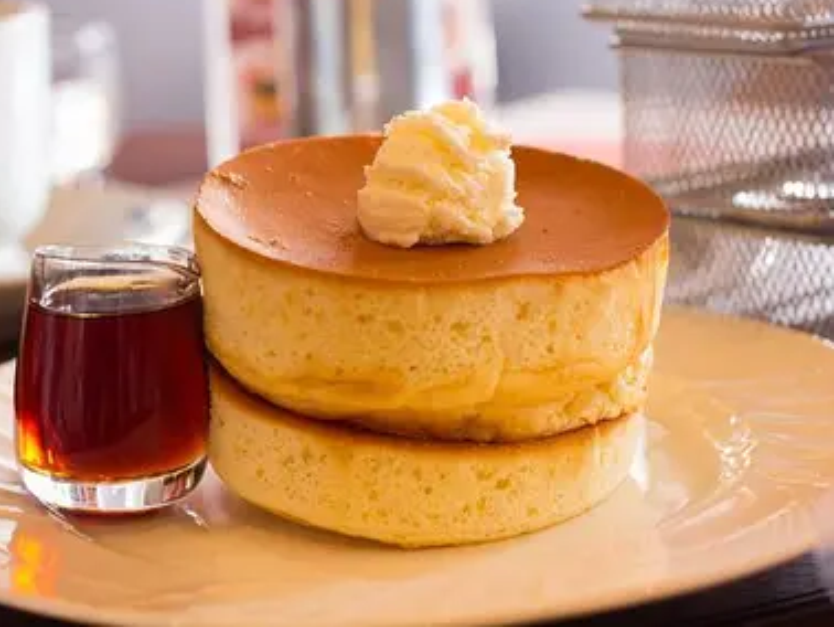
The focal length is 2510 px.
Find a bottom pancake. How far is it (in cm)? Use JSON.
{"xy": [411, 473], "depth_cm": 61.2}
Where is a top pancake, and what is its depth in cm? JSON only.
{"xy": [334, 241], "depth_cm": 63.8}
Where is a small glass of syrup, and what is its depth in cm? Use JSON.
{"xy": [111, 378], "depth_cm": 63.9}
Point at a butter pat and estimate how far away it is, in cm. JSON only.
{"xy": [440, 179], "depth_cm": 63.4}
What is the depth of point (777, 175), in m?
0.785
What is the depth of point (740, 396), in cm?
70.0
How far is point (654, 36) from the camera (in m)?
0.811
